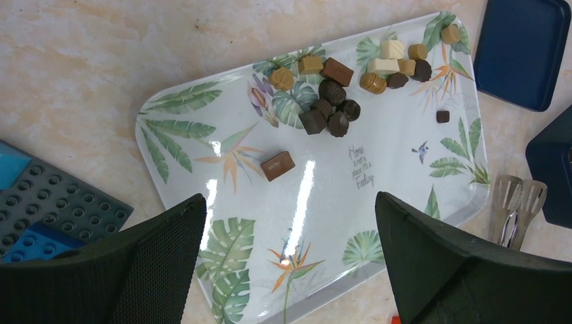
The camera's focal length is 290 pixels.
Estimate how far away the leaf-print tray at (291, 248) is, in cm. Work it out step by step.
Physical size ≈ 30.8 cm
Edges: (291, 52), (359, 283)
Size in pixels = √((359 - 291)² + (283 - 52)²) = 241 px
Distance from the camera = focal length · physical size / size in pixels = 290 · 30.8 / 241 = 37.1 cm
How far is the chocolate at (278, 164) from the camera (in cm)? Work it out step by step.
Physical size ≈ 3.4 cm
Edges: (264, 173), (291, 158)
Size in pixels = √((291 - 264)² + (173 - 158)²) = 31 px
Distance from the camera = focal length · physical size / size in pixels = 290 · 3.4 / 31 = 31.8 cm
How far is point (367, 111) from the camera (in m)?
0.38
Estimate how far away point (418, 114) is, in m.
0.41
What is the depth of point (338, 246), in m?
0.39
